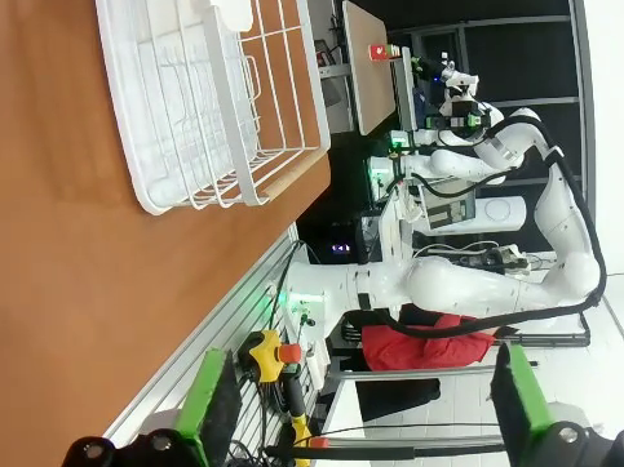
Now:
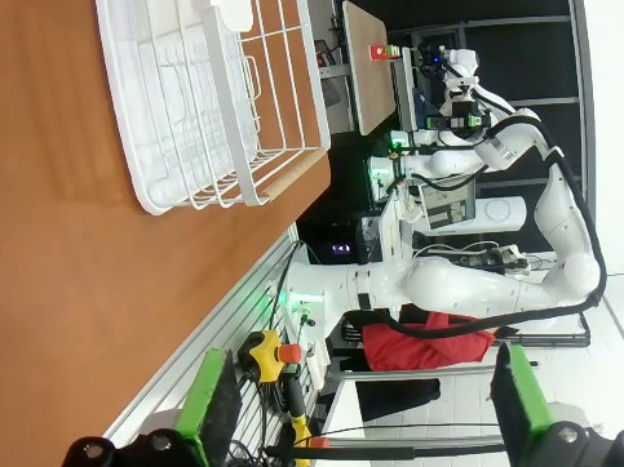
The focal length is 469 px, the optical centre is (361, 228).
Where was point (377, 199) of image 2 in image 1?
[377, 199]
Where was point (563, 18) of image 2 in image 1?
[563, 18]
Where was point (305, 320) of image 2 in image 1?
[305, 320]
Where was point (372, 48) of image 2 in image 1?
[372, 48]
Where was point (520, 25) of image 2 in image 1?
[519, 25]
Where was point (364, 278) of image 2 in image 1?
[364, 277]
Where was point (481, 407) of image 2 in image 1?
[481, 406]
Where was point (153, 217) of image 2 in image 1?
[153, 217]
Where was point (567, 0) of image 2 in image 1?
[567, 0]
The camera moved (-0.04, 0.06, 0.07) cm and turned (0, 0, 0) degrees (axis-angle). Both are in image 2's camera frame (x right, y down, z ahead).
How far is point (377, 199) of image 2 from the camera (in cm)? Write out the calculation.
Match in image 1: (377, 199)
Lens distortion: small
With the camera's turn undone = (377, 199) rotated by (0, 0, 0) degrees = (377, 199)
Disparity in x = 377 - 377 = 0 px, too small to triangulate
Depth by eye ≈ 251.0 cm
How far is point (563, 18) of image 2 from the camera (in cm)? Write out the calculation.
Match in image 1: (563, 18)
Lens distortion: too large to triangulate
Depth by eye ≈ 328.3 cm
